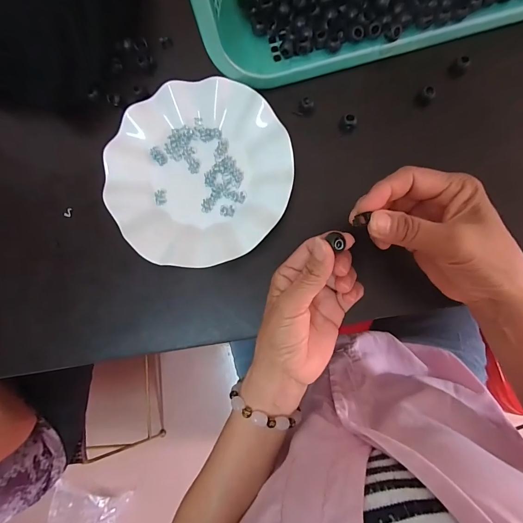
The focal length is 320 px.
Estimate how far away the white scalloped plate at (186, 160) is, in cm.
32.4
